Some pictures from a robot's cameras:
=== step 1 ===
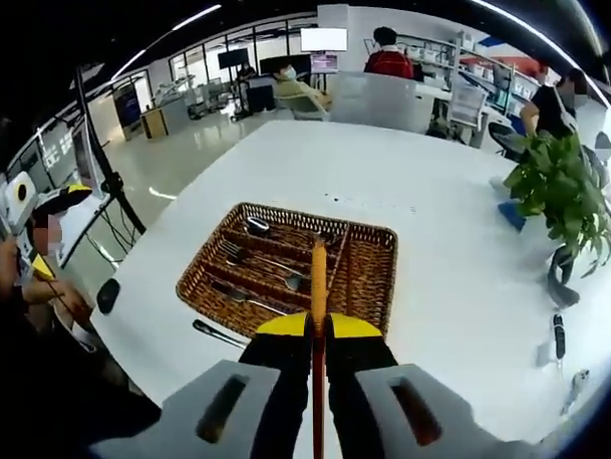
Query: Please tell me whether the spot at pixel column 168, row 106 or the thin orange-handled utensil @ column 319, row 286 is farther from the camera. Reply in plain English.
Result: I think the spot at pixel column 168, row 106.
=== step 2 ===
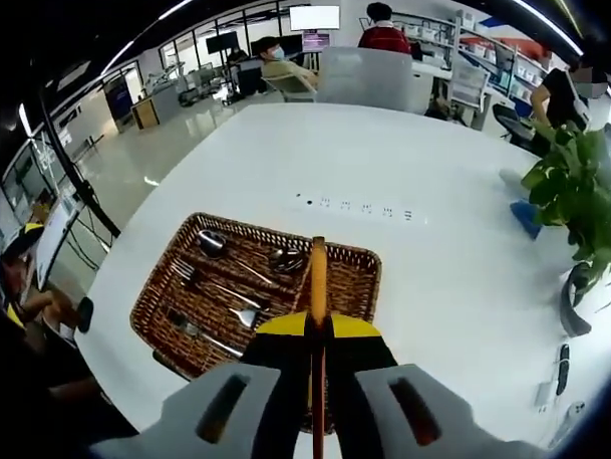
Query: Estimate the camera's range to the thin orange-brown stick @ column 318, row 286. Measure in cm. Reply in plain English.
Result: 12.2 cm.
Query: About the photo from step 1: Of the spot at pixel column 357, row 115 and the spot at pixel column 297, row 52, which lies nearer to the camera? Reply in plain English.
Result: It looks like the spot at pixel column 357, row 115 is nearer.
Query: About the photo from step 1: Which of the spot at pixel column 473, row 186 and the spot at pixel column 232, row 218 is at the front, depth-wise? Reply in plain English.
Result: The spot at pixel column 232, row 218 is nearer the lens.
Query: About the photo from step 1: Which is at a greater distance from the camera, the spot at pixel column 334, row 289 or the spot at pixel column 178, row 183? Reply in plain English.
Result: The spot at pixel column 178, row 183, it's more distant.
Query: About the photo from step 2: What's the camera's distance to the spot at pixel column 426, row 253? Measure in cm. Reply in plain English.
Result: Roughly 33.0 cm.
